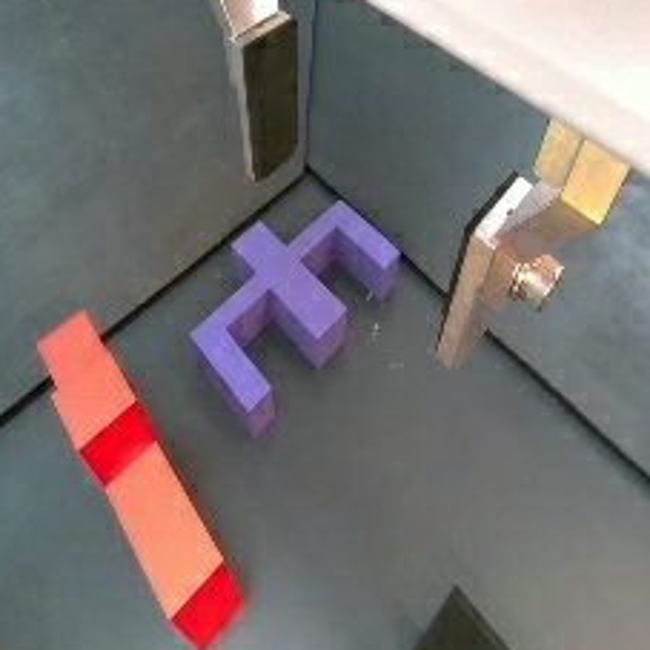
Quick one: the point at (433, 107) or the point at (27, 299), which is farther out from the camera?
point at (433, 107)
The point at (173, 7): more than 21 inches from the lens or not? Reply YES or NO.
NO.
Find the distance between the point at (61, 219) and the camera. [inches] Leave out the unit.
12.9
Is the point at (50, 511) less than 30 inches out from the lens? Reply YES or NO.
YES.
